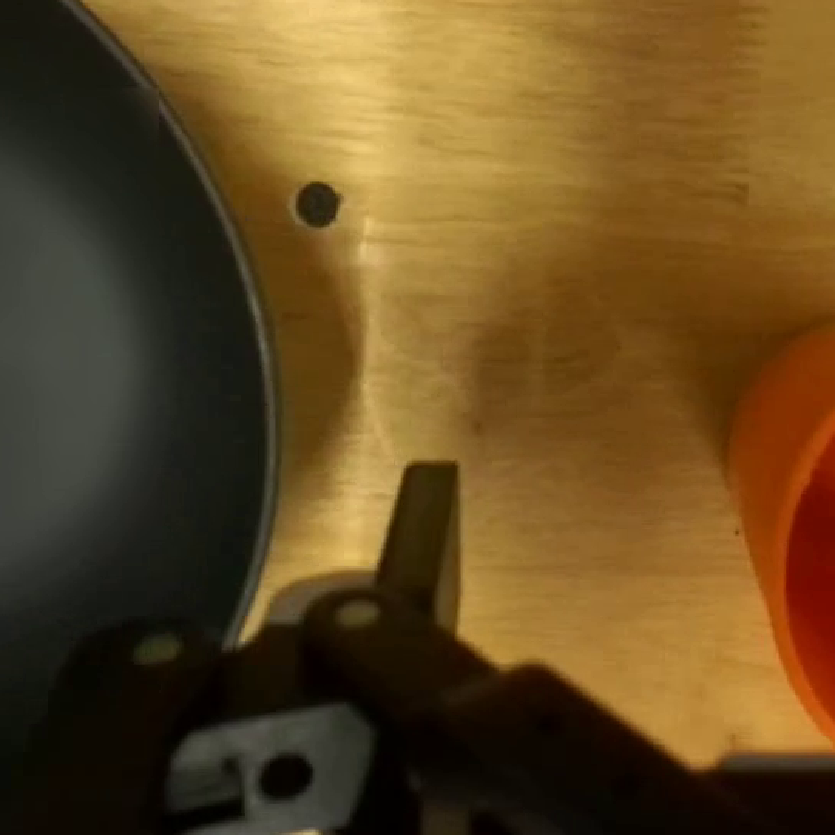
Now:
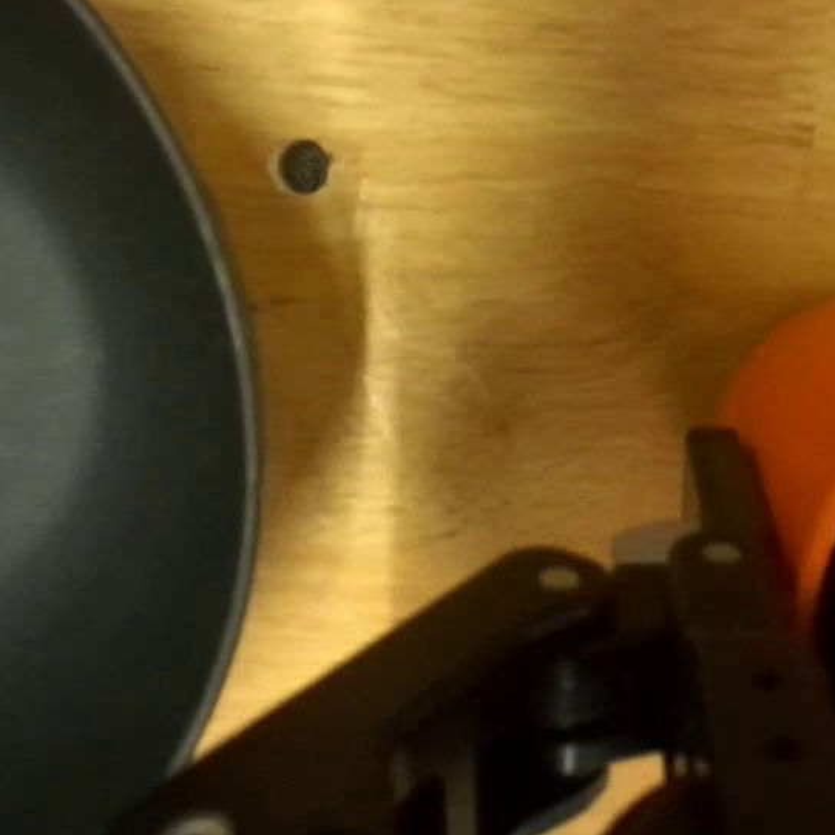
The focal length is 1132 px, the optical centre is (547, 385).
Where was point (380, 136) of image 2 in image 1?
[382, 181]
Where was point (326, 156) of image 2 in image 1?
[336, 196]
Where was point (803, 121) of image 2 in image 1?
[738, 180]
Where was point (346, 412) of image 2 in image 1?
[345, 413]
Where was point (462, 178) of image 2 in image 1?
[450, 219]
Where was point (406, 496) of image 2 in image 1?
[392, 485]
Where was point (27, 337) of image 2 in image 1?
[78, 341]
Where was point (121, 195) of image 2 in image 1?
[167, 229]
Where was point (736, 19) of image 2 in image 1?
[684, 94]
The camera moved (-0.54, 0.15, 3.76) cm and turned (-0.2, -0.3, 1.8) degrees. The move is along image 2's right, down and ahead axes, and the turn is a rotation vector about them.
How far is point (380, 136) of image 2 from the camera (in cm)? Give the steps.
In image 1: (382, 181)
Lens distortion: small
Corrected for the turn = (382, 181) rotated by (0.2, 0.3, -1.8) degrees = (382, 182)
Parallax in y = 182 - 136 = 46 px
Pixels from centre = 182 - 385 = -203 px
Depth = (focal length · move down - pixels from centre · move ahead) / parallax = (1132 · 0.15 - (-203) · 3.76) / 46 = (169.8 - (-763.28)) / 46 = 933.08 / 46 = 20.3 cm
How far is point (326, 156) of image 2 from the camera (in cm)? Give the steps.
In image 1: (336, 196)
Lens distortion: small
Corrected for the turn = (336, 196) rotated by (0.2, 0.3, -1.8) degrees = (336, 199)
Parallax in y = 199 - 156 = 43 px
Pixels from centre = 199 - 385 = -186 px
Depth = (focal length · move down - pixels from centre · move ahead) / parallax = (1132 · 0.15 - (-186) · 3.76) / 43 = (169.8 - (-699.36)) / 43 = 869.16 / 43 = 20.2 cm
